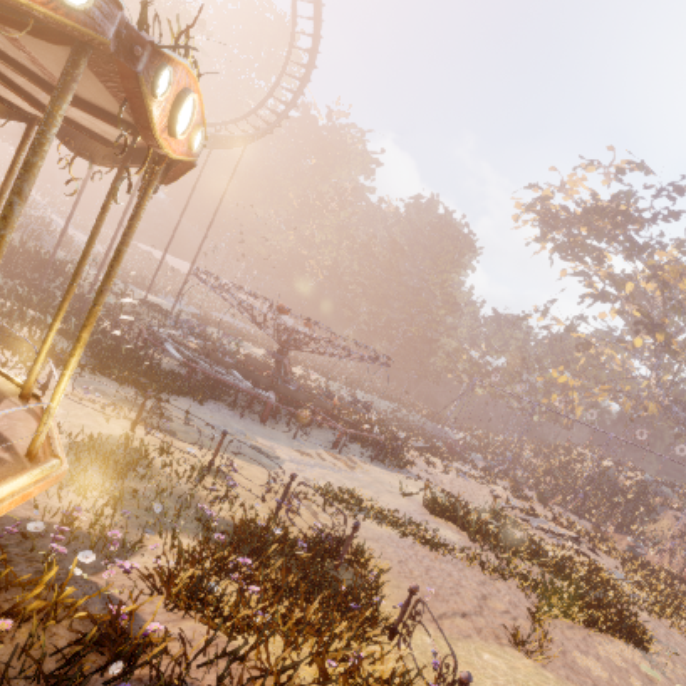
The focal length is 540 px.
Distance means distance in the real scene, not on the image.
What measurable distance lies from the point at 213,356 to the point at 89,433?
1233 cm

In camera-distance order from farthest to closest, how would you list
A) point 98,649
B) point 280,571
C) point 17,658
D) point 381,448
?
point 381,448 → point 280,571 → point 98,649 → point 17,658

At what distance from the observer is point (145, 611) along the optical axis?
19.5 ft

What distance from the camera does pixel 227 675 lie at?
4318 millimetres

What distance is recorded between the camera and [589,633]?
37.4 ft

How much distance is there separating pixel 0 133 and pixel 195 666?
54211 millimetres

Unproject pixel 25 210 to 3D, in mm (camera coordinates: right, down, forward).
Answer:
(-24854, -10161, 46699)

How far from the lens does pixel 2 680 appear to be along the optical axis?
3941 millimetres

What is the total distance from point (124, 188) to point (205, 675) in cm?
8136

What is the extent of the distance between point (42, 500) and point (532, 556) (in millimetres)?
13981

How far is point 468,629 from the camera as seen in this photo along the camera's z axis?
29.4 ft

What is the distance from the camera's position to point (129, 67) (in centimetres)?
383

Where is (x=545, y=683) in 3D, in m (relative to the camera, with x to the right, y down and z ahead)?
(3.36, 5.63, 8.07)

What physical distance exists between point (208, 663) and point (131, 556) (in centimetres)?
350

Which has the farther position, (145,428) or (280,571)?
(145,428)

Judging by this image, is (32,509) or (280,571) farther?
(32,509)

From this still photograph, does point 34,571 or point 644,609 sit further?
point 644,609

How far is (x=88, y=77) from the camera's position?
462cm

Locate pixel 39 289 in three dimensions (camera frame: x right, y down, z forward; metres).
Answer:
(-13.52, -2.22, 26.10)

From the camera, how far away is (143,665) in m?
4.45

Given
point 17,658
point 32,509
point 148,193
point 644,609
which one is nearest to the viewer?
point 17,658

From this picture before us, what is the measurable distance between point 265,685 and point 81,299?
90.9 ft

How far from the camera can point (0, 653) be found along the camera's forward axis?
438 centimetres
